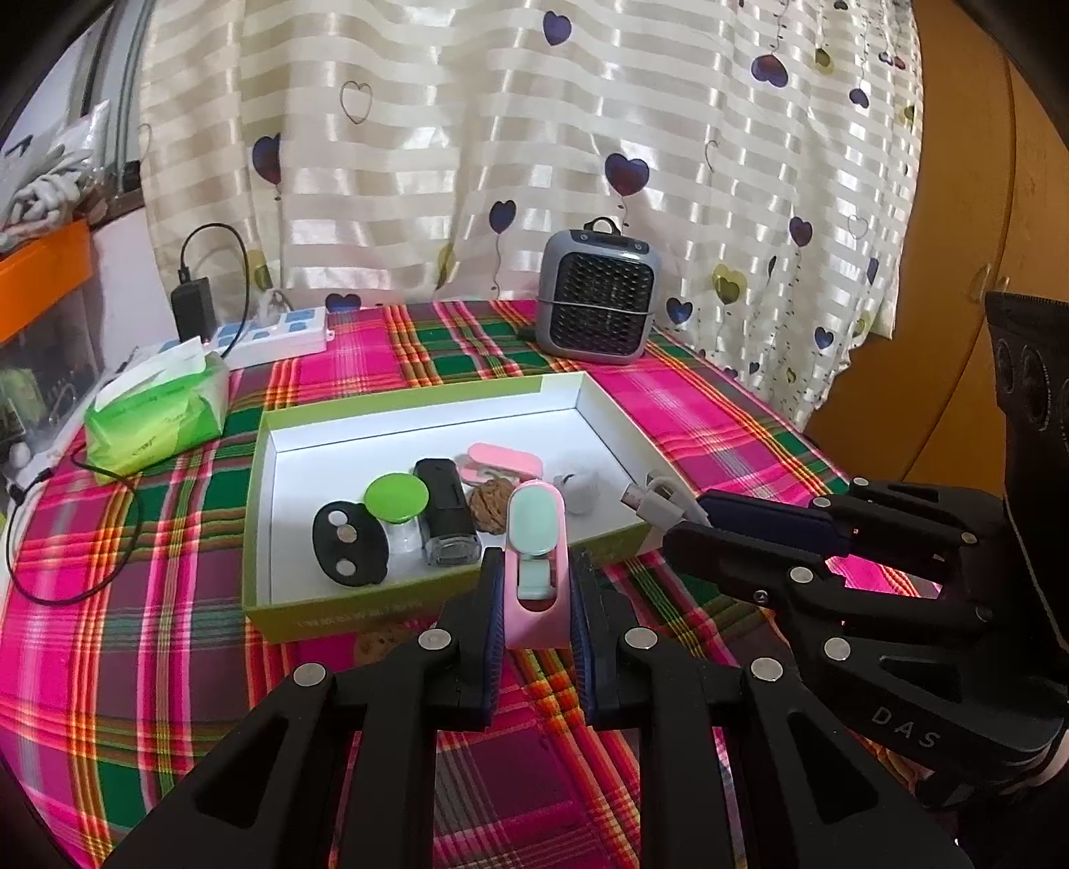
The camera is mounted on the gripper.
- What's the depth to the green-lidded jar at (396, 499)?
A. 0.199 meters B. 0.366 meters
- A. 0.199 meters
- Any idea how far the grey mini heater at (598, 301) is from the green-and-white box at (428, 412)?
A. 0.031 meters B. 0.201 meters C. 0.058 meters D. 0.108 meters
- B. 0.201 meters
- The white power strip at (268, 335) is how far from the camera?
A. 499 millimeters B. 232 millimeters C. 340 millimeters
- C. 340 millimeters
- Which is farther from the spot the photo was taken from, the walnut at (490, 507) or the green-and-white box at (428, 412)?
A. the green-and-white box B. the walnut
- A. the green-and-white box
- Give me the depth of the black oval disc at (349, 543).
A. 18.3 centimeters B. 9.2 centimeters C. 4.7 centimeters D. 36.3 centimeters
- A. 18.3 centimeters
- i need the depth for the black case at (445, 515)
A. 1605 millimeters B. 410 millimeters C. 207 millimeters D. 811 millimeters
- C. 207 millimeters
